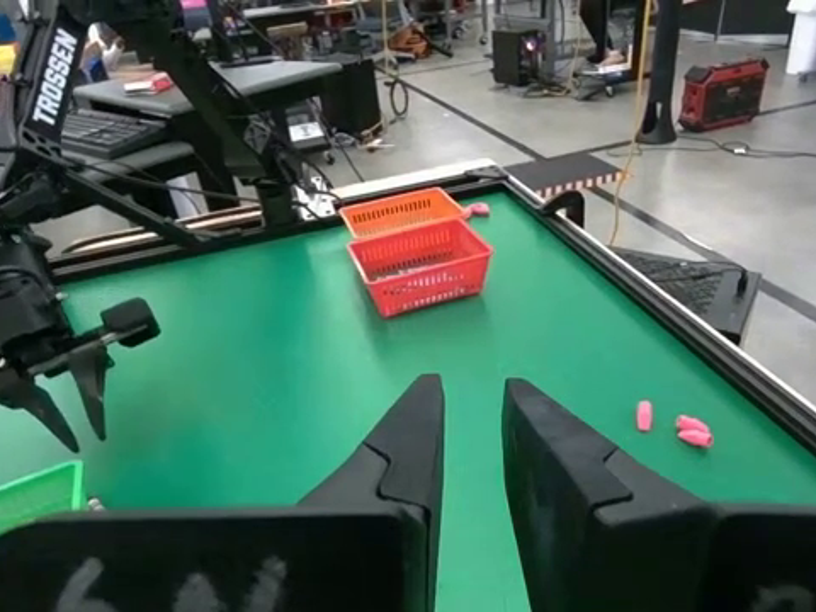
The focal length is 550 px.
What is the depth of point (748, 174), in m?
2.84
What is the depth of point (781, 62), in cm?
452.9
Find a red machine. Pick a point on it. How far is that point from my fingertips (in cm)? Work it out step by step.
Where the fingertips would meet: pixel (474, 402), depth ≈ 10.9 cm
Red machine: pixel (723, 94), depth ≈ 339.3 cm
Ahead = object depth - fingertip depth = 339.3 - 10.9 = 328.4 cm
Right of the fingertips ≈ 186.5 cm
Down from the fingertips ≈ -134.3 cm
Distance = sqrt(ahead^2 + right^2 + down^2) = sqrt(328.4^2 + 186.5^2 + (-134.3)^2) = 400.8 cm
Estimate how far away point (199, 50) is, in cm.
65.0
